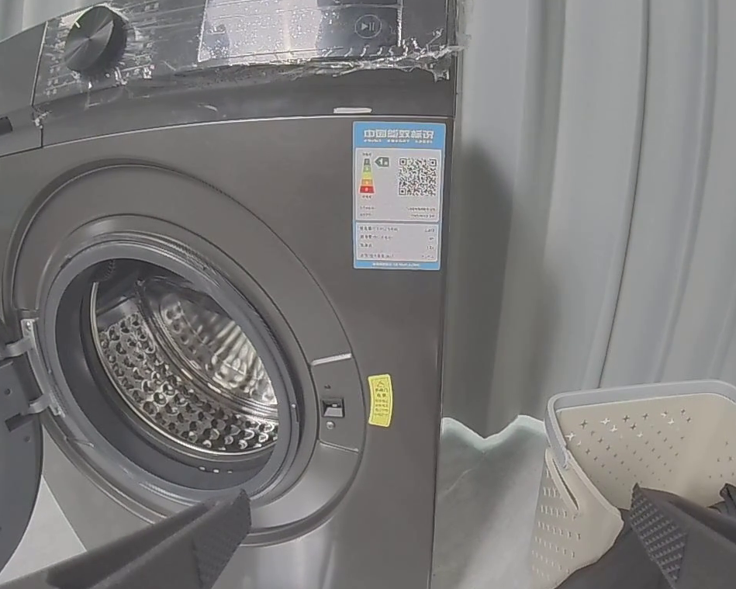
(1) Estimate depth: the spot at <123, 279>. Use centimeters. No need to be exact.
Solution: 50
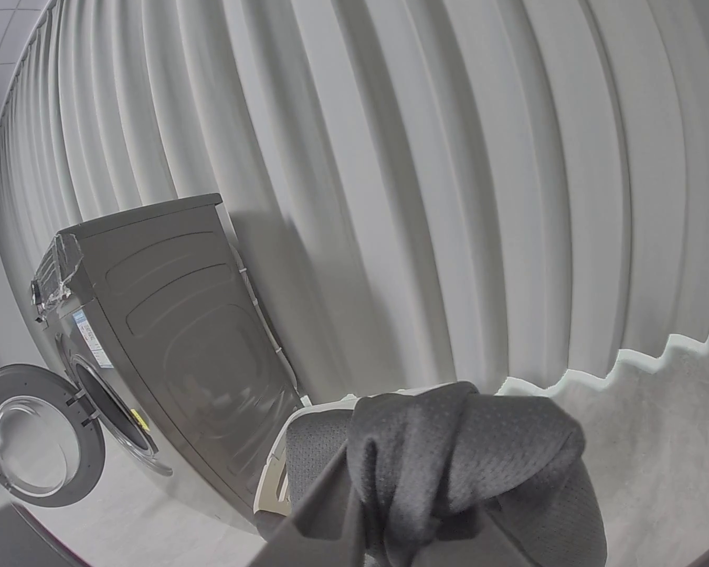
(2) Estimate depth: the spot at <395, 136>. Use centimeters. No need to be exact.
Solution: 65
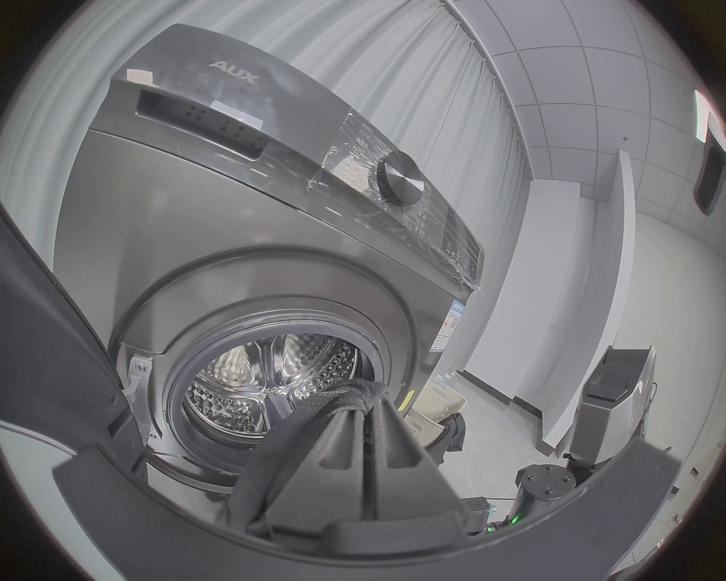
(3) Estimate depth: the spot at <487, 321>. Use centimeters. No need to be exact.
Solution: 214
